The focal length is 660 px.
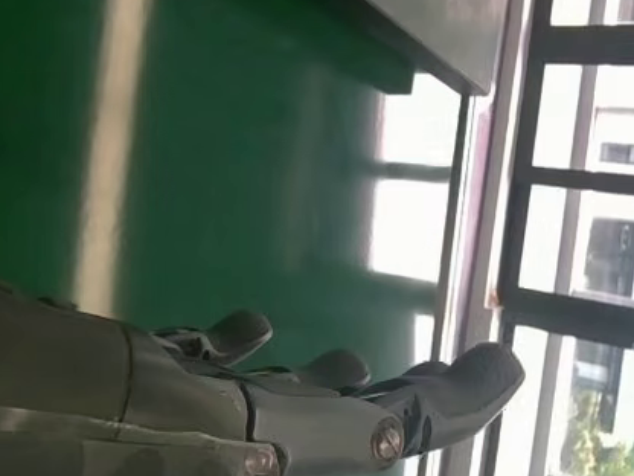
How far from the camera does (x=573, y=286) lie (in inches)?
112.93

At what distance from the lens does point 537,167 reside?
9.889 ft

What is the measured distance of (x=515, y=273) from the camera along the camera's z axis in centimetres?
301.5

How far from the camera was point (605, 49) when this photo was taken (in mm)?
2864

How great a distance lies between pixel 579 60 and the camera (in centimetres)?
293.2

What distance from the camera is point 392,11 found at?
0.538 meters

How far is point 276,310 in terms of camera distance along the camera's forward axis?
0.561m
